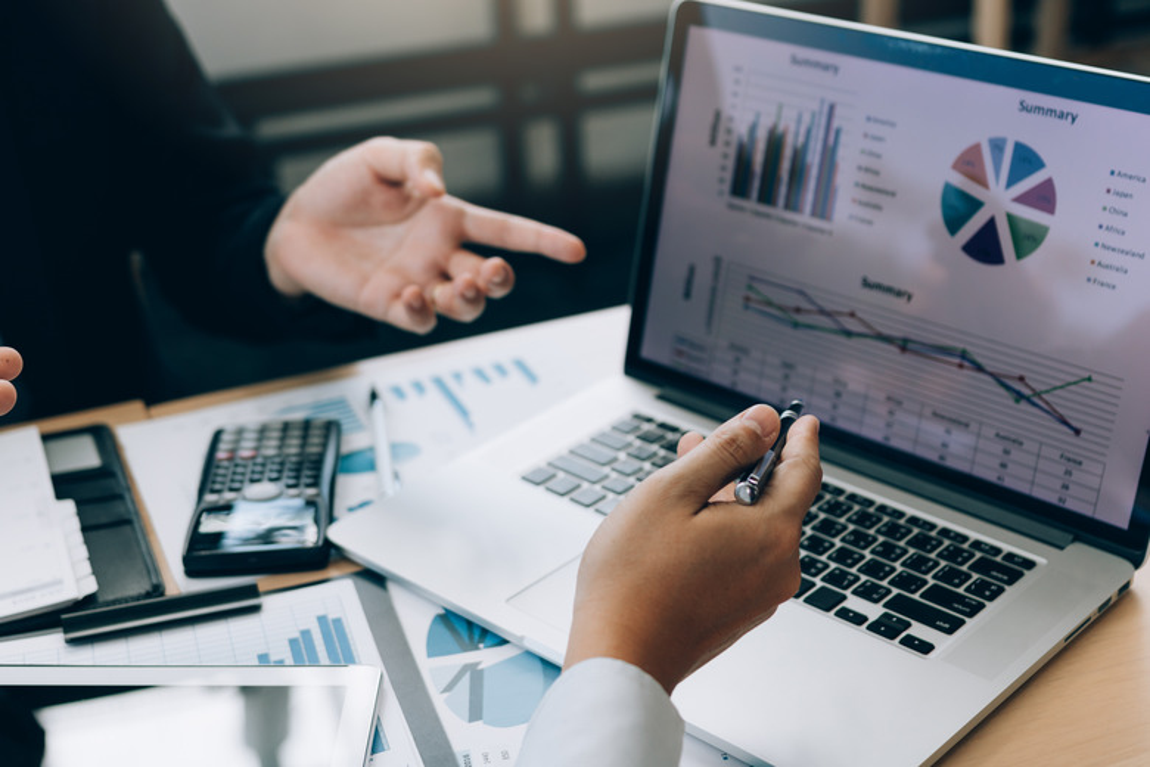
(1) Depth estimate for the pen seen at (158, 611), please.
[a] 81.2 cm
[b] 151.5 cm
[c] 282.8 cm
[d] 527.7 cm
Solution: [a]
(2) Depth estimate for pixel (471, 429), please.
[a] 68.7 cm
[b] 47.7 cm
[c] 98.9 cm
[d] 33.1 cm
Solution: [c]
(3) Depth estimate for the black calculator seen at (264, 499), please.
[a] 178.9 cm
[b] 88.6 cm
[c] 125.9 cm
Solution: [b]
(4) Depth estimate for the paper with chart seen at (413, 406), please.
[a] 55.7 cm
[b] 101.8 cm
Solution: [b]
(5) Depth estimate for the laptop keyboard, please.
[a] 82.2 cm
[b] 156.1 cm
Solution: [a]
(6) Depth estimate for pixel (947, 207), please.
[a] 83.7 cm
[b] 44.3 cm
Solution: [a]
(7) Report the depth value at pixel (154, 208).
[a] 121.5 cm
[b] 247.9 cm
[c] 1031.3 cm
[d] 505.6 cm
Solution: [a]
(8) What's the depth of pixel (289, 646) in this frame?
[a] 39.3 cm
[b] 79.8 cm
[c] 162.1 cm
Solution: [b]
